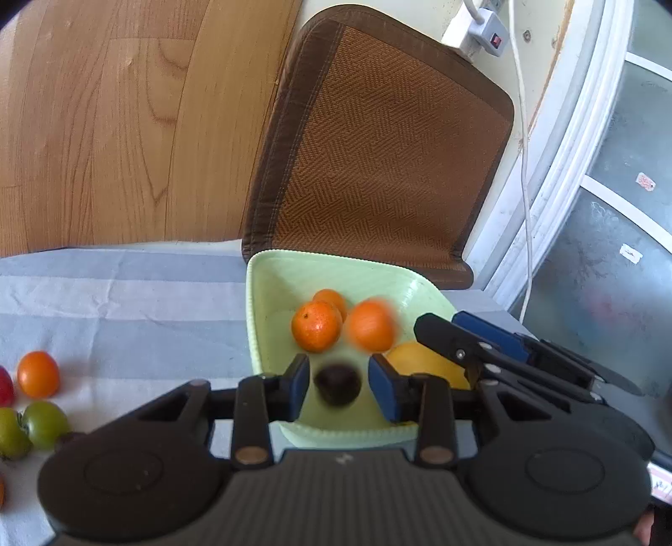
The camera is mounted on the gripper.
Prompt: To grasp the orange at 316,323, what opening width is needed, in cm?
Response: 3.8 centimeters.

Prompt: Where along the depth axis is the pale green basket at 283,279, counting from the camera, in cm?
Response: 26.0 centimeters.

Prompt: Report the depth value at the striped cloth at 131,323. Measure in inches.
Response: 7.9 inches.

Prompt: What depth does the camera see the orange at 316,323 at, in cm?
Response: 21.7 centimeters.

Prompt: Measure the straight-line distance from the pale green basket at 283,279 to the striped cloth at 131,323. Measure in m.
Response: 0.132 meters.

